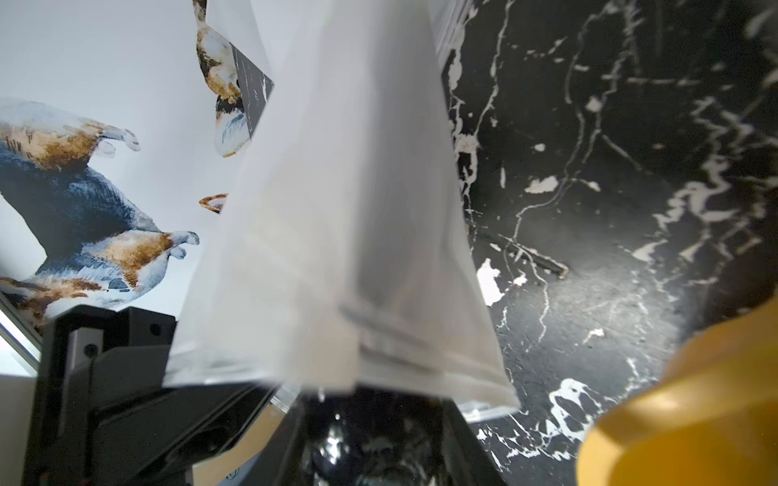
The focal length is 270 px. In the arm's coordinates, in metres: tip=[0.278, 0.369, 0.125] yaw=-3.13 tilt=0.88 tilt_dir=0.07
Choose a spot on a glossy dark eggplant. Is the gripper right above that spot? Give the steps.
Glossy dark eggplant: pixel (366, 441)
Spot straight below the gripper: (528, 278)
Gap right in the picture ~ 0.012 m (measured in the arm's xy plane; from this camera angle, the point appears left of the landing spot)
Gap up in the picture ~ 0.013 m (measured in the arm's xy plane; from this camera angle, the point appears below the landing spot)
Picture right, in the arm's axes = (cos(yaw), sin(yaw)) = (cos(-3.13), sin(-3.13)) = (-1.000, -0.012)
Picture up, in the arm's axes = (-sin(yaw), cos(yaw)) = (0.012, -1.000)
Move = gap right * picture right + gap up * picture up = 0.012 * (-1.000, -0.012) + 0.013 * (0.012, -1.000) = (-0.012, -0.013) m
New position = tip + move = (0.278, 0.369) + (-0.012, -0.013) = (0.266, 0.356) m
Distance to move = sqrt((-0.012)**2 + (-0.013)**2) = 0.018 m
Lined up (within 0.02 m)? 0.018 < 0.02, so yes
